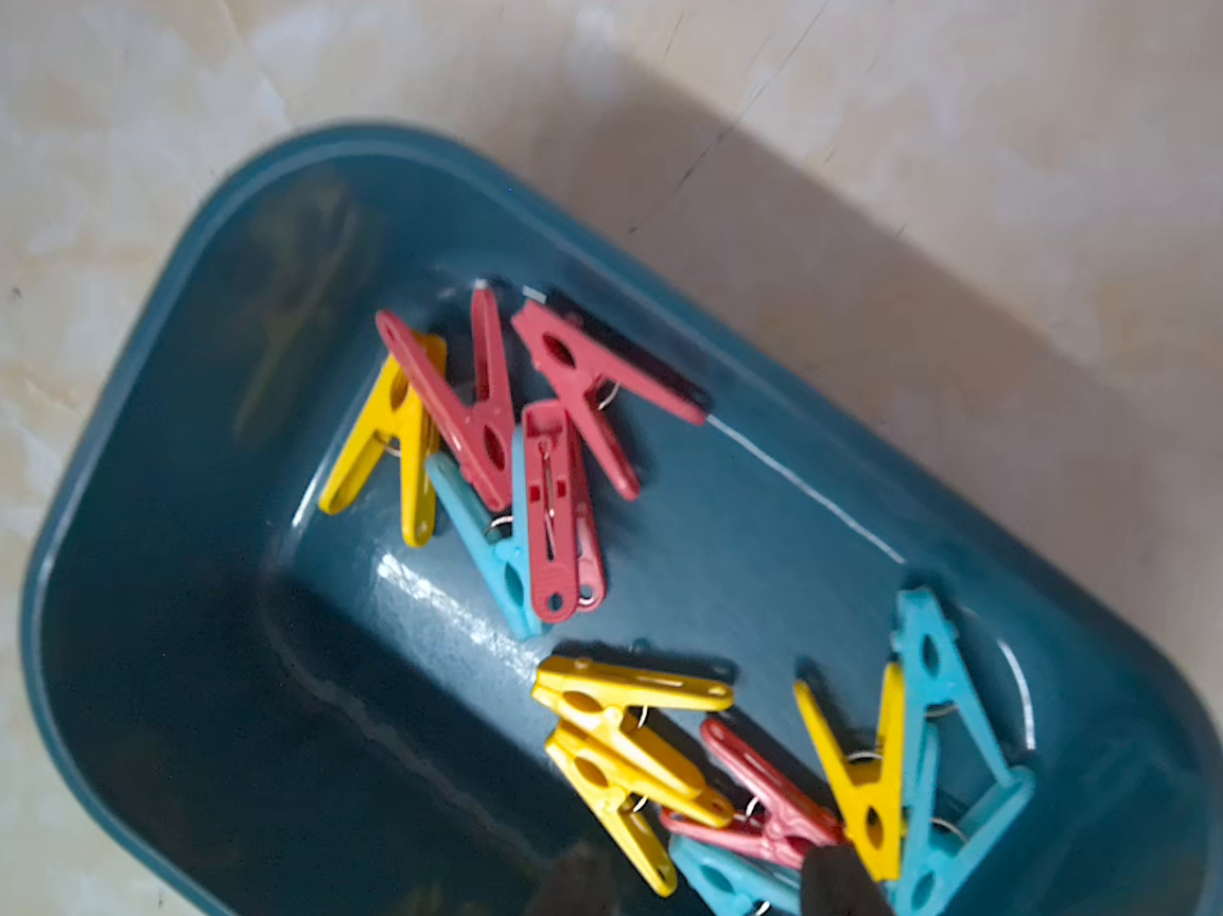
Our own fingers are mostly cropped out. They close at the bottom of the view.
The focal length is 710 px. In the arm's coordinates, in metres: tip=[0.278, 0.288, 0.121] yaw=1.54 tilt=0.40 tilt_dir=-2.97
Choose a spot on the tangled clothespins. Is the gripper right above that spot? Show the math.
Tangled clothespins: at (640, 747)
Where the gripper would land: (730, 658)
Gap right in the picture ≈ -0.025 m
Gap up in the picture ≈ -0.023 m
Picture right, in the arm's axes = (cos(yaw), sin(yaw)) = (cos(1.54), sin(1.54)) = (0.031, 1.000)
Picture up, in the arm's axes = (-sin(yaw), cos(yaw)) = (-1.000, 0.031)
Move = gap right × picture right + gap up × picture up = -0.025 × (0.031, 1.000) + (-0.023) × (-1.000, 0.031) = (0.022, -0.026) m
New position = tip + move = (0.278, 0.288) + (0.022, -0.026) = (0.300, 0.262) m
Length of the move = √(0.022² + (-0.026)²) = 0.034 m
Lined up (within 0.02 m)? 0.034 ≥ 0.02, so no
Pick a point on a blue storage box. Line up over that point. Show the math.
Blue storage box: at (46, 583)
Where the gripper would land: (730, 658)
Gap right in the picture ≈ -0.151 m
Gap up in the picture ≈ 0.028 m
Picture right, in the arm's axes = (cos(yaw), sin(yaw)) = (cos(1.54), sin(1.54)) = (0.031, 1.000)
Picture up, in the arm's axes = (-sin(yaw), cos(yaw)) = (-1.000, 0.031)
Move = gap right × picture right + gap up × picture up = -0.151 × (0.031, 1.000) + 0.028 × (-1.000, 0.031) = (-0.033, -0.150) m
New position = tip + move = (0.278, 0.288) + (-0.033, -0.150) = (0.245, 0.138) m
Length of the move = √((-0.033)² + (-0.150)²) = 0.154 m
Already lined up (within 0.02 m)? 0.154 ≥ 0.02, so no
